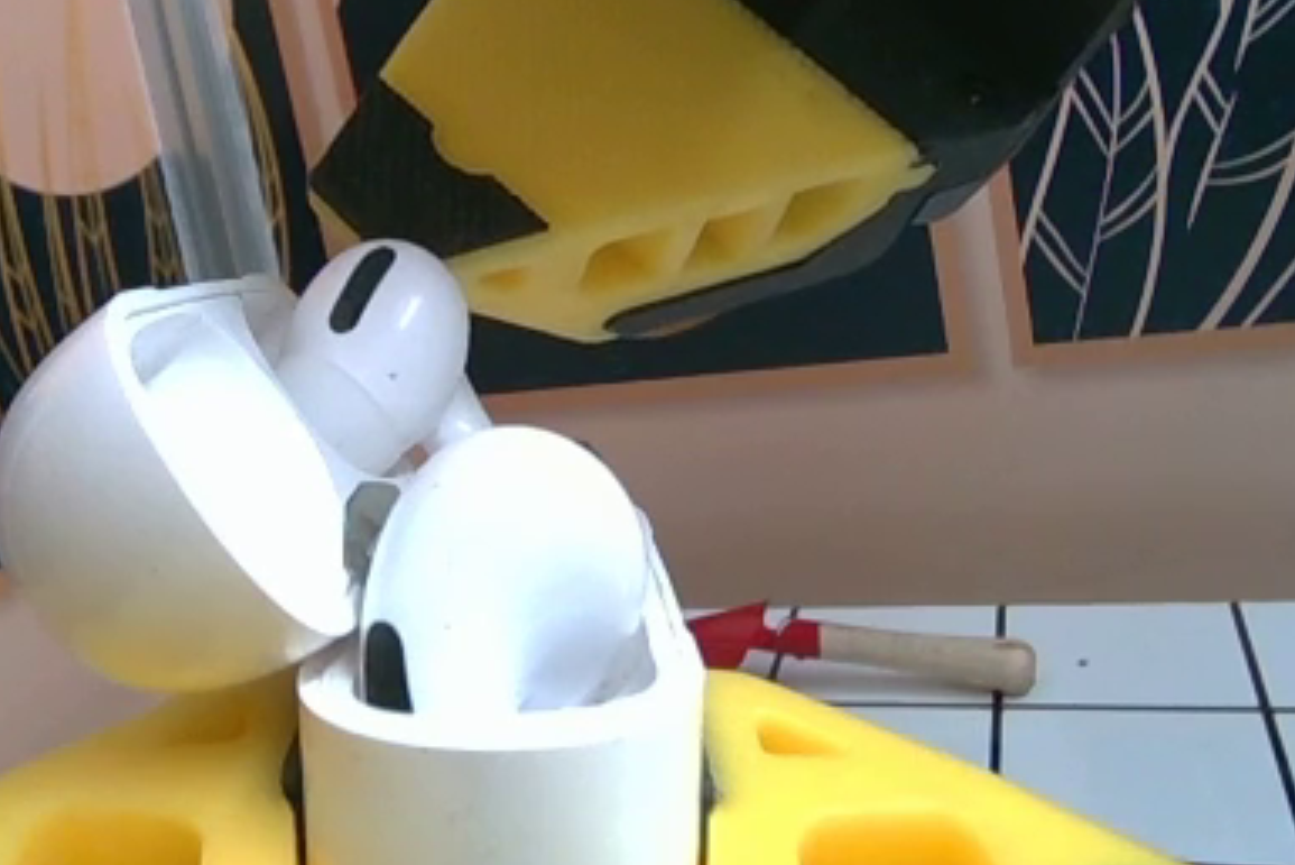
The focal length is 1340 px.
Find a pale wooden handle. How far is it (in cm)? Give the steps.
Pixel: (970, 661)
Edges: (819, 644), (1033, 670)
Span in the image = √((1033 - 819)² + (670 - 644)²) = 216 px
Physical span ≈ 8.9 cm
Depth = focal length · physical span / span in the image = 1340 · 8.9 / 216 = 55.2 cm
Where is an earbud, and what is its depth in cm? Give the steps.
Pixel: (506, 577)
Edges: (368, 572), (647, 572)
Span in the image = 647 - 368 = 279 px
Physical span ≈ 1.6 cm
Depth = focal length · physical span / span in the image = 1340 · 1.6 / 279 = 7.7 cm
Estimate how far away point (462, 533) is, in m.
0.075
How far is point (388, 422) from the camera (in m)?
0.083
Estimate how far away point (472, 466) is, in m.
0.078
